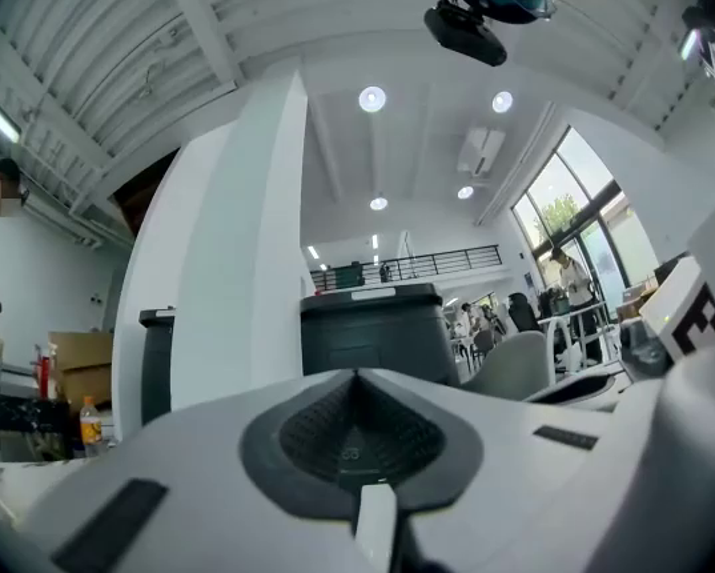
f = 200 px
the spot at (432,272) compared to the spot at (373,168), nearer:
the spot at (373,168)
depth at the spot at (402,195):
19.8 feet
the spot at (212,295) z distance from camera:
1.1 feet
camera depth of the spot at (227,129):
3.7 feet
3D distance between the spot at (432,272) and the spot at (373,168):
11.6 feet
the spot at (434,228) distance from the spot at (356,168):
10.3 feet
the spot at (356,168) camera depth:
16.5 feet
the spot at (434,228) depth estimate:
20.2 feet
